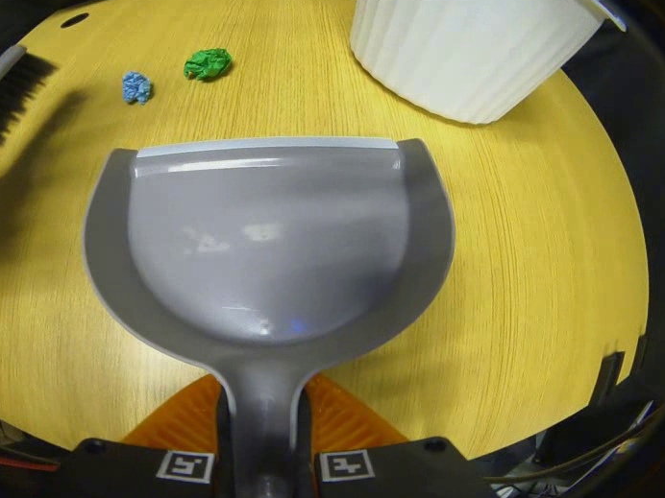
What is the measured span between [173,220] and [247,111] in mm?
116

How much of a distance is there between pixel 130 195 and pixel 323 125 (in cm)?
15.1

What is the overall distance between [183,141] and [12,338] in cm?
23.4

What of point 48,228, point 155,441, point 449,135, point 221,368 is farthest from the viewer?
point 449,135

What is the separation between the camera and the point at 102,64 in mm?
200

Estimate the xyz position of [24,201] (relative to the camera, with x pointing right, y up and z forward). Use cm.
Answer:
(-25.3, 4.7, 15.7)

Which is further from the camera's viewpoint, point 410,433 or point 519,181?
point 519,181

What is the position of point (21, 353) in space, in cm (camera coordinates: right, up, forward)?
(-23.2, -9.8, 13.1)

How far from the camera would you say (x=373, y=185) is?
191mm

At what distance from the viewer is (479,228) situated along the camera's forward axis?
215 millimetres

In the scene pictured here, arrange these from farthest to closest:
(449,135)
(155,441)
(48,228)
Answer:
(449,135)
(48,228)
(155,441)

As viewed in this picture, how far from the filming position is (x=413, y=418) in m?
0.17

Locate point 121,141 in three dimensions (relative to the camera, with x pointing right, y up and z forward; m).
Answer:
(-0.161, 0.099, 0.186)

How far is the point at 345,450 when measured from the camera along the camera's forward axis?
7.3cm

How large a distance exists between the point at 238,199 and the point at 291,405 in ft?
0.44

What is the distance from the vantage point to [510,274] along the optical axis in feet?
0.69

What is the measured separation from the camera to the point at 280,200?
18.0 centimetres

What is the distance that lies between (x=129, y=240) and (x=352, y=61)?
0.865 feet

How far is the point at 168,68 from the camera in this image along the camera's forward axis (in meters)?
0.21

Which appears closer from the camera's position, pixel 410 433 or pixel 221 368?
pixel 221 368

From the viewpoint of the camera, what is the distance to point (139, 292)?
0.14 m

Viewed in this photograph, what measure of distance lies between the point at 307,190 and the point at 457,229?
0.372 feet

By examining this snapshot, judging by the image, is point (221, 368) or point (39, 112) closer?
point (221, 368)
